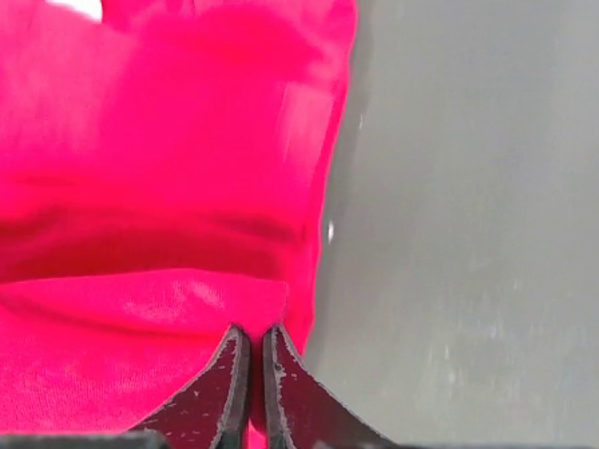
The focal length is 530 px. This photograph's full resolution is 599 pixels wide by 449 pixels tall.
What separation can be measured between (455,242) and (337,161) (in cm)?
6.5

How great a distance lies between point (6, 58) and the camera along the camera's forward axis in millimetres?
238

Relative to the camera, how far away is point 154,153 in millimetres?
237

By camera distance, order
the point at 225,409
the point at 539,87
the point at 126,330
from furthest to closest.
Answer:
the point at 539,87 → the point at 126,330 → the point at 225,409

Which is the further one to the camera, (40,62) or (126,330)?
(40,62)

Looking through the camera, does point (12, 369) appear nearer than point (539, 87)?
Yes

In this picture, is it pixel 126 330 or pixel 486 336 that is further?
pixel 486 336

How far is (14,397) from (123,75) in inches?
5.61

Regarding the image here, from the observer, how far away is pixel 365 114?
241 mm

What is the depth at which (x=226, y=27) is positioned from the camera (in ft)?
0.752

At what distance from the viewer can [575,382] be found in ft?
0.786

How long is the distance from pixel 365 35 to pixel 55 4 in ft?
0.457

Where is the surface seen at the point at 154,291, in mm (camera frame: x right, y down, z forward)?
(-42, 20, 150)

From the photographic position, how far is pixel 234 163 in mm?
236

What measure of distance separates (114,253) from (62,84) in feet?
0.263

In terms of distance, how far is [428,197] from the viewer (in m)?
0.241

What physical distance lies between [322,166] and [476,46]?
0.083 m

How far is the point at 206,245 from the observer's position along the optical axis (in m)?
0.238

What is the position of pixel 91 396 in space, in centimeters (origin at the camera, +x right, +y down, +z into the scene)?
(-6.9, 5.7, 16.5)

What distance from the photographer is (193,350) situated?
5.90 inches

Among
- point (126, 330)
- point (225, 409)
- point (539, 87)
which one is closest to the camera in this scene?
point (225, 409)

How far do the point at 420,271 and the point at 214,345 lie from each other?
0.410 feet

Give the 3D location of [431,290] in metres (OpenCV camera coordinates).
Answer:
(0.061, 0.031, 0.243)
